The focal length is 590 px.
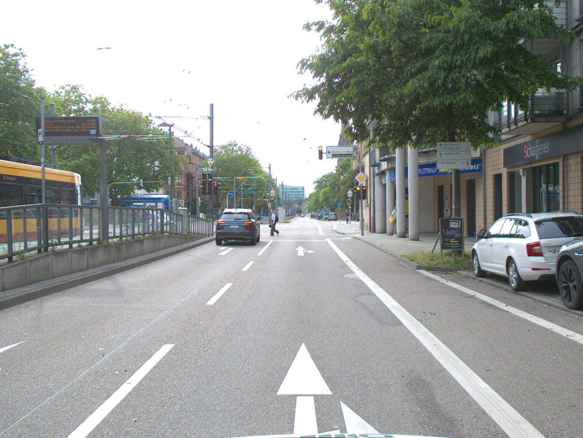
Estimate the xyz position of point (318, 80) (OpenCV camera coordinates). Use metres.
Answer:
(0.86, -4.16, 18.45)

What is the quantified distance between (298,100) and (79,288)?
383 inches

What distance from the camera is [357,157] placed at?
45.6m

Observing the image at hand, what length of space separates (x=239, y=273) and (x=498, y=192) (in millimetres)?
17130

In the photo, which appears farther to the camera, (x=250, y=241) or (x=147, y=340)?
(x=250, y=241)

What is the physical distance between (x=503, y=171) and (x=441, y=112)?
9.97m

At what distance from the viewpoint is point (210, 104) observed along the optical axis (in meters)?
37.3

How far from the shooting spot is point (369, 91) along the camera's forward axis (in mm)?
15821

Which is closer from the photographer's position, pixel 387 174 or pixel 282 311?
pixel 282 311

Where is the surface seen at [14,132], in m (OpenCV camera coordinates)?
(-25.75, -7.63, 55.70)

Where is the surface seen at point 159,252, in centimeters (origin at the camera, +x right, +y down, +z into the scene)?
(-455, 109, 2054)

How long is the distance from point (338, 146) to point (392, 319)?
30.0 meters

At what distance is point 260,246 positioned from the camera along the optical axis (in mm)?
25744

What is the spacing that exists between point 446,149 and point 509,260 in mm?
5682

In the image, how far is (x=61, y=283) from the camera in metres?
11.5

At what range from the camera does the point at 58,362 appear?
6131 millimetres

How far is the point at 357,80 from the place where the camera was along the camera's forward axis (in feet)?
51.3

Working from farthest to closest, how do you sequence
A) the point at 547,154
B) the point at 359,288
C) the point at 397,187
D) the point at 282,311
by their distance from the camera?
the point at 397,187 > the point at 547,154 > the point at 359,288 > the point at 282,311

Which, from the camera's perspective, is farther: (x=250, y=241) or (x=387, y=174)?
(x=387, y=174)

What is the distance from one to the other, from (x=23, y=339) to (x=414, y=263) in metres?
12.4

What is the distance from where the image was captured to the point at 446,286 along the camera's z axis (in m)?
12.3

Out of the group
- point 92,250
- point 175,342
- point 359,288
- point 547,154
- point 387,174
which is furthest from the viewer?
point 387,174

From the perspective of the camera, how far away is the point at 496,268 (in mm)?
12822
